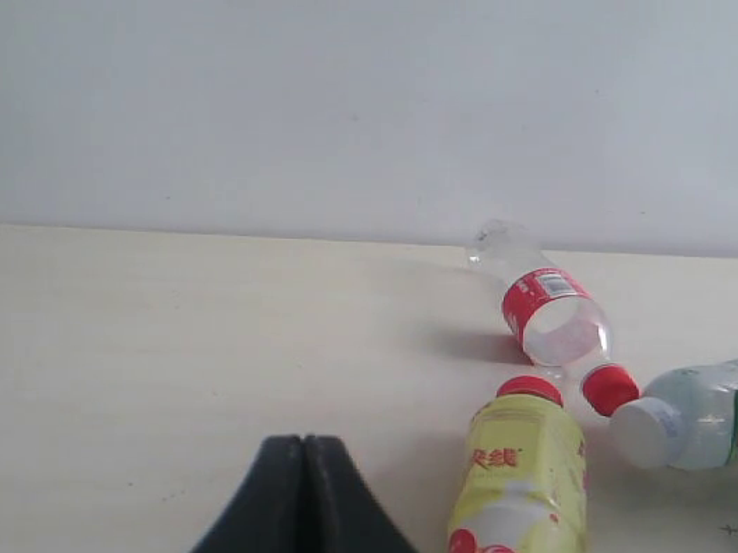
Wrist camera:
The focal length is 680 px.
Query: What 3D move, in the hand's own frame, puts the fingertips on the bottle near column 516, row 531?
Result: 9.2 cm right, 12.7 cm down, 14.7 cm forward
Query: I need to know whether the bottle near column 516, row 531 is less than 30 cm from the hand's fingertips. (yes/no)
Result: yes
